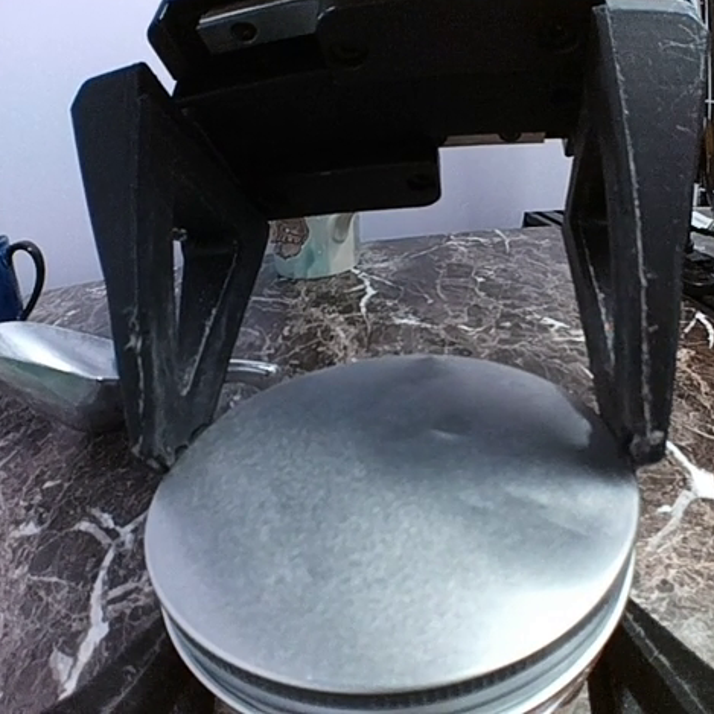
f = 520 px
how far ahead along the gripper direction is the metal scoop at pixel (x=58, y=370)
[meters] 0.114 m
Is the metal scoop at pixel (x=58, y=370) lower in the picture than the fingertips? no
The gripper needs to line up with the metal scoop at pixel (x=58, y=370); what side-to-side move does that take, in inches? left: 5.9 in
